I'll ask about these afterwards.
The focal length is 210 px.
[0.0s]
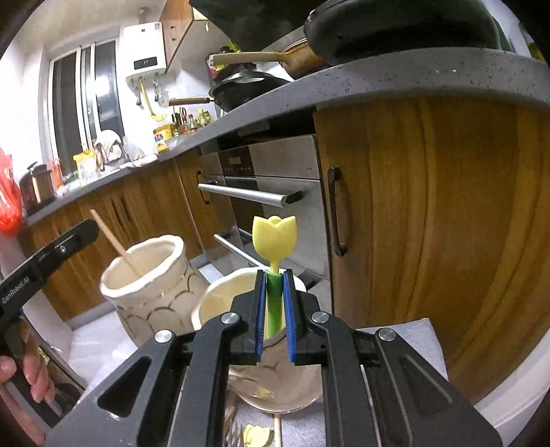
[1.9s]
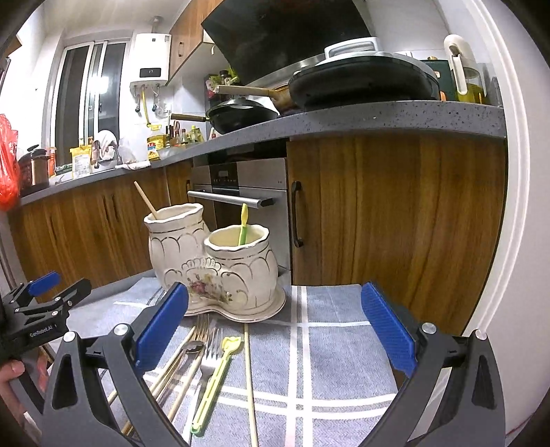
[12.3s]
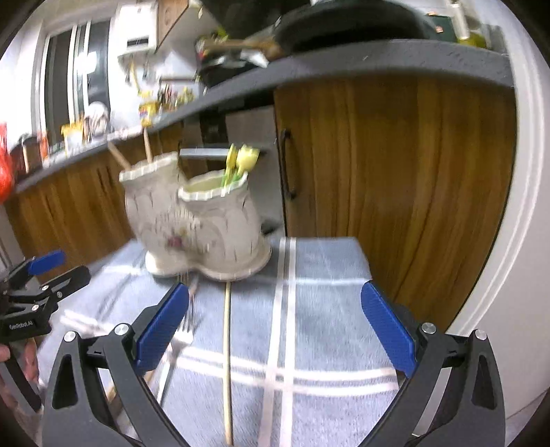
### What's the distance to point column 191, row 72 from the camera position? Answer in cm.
130.4 centimeters.

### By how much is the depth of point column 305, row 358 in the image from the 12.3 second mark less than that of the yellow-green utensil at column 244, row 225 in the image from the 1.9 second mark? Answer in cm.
12.9 centimeters.

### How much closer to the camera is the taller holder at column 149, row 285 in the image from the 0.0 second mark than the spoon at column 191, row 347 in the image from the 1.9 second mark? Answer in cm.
9.2 centimeters.

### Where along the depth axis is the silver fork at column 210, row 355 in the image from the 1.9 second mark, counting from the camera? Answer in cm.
21.0 centimeters.

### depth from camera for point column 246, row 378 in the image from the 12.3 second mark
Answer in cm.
14.4 centimeters.

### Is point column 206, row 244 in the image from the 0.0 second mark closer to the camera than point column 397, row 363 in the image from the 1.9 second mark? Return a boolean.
False

